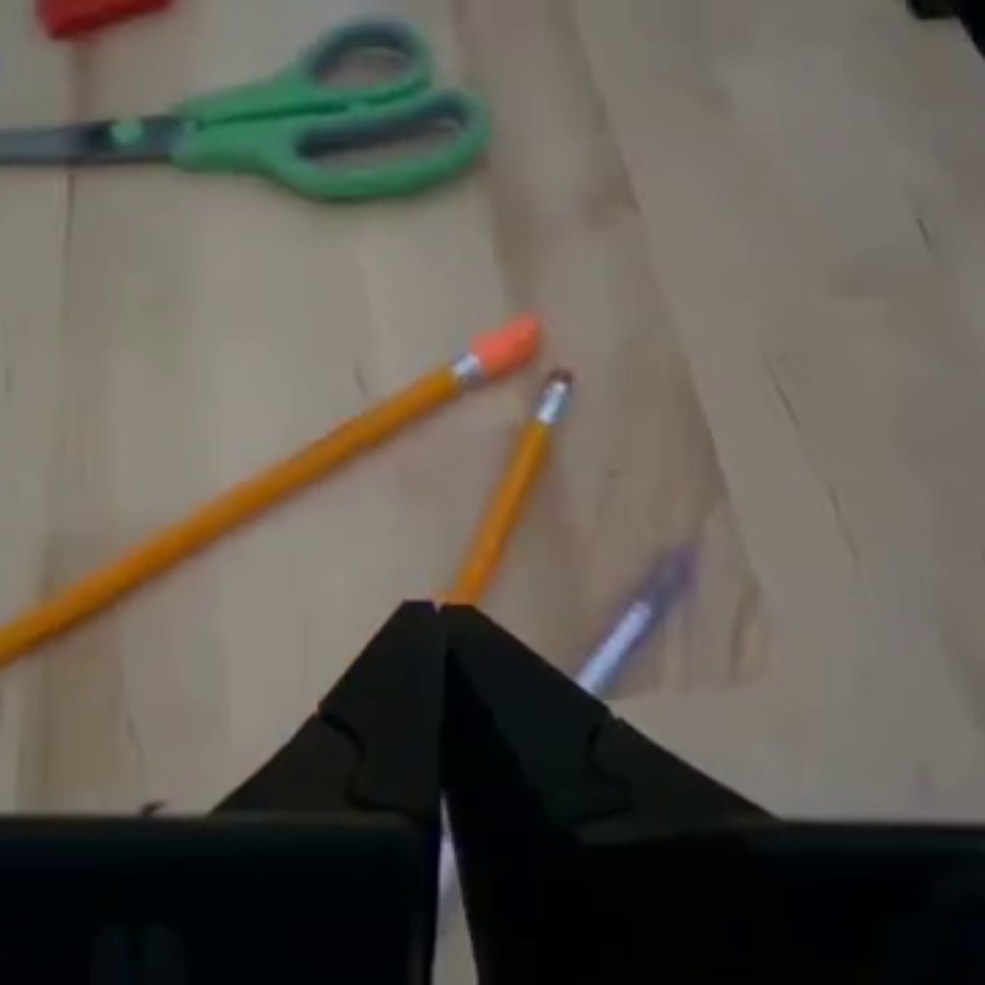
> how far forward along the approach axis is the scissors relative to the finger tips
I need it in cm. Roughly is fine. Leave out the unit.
21
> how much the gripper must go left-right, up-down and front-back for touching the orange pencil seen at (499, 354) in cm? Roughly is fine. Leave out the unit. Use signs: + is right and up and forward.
[3, 1, 16]
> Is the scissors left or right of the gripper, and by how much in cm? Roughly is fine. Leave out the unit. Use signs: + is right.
-4
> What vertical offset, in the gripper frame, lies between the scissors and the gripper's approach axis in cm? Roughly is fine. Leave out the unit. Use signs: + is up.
7
